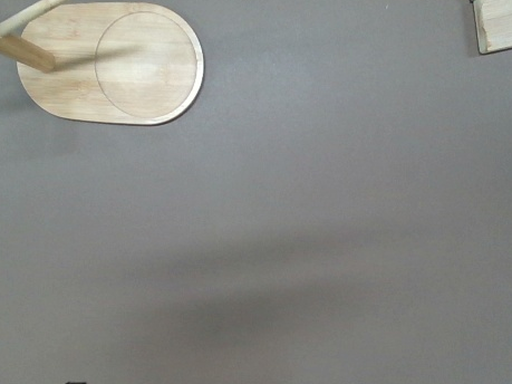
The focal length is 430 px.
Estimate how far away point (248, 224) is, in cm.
54.7
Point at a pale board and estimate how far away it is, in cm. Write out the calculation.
Position in the image: (127, 57)
Edge pixels: (110, 3), (110, 122)
Span in the image = 122 - 3 = 119 px
Physical span: about 13.3 cm
Depth = focal length * physical span / span in the image = 430 * 13.3 / 119 = 48.1 cm
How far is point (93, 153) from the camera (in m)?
0.531
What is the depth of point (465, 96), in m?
0.518
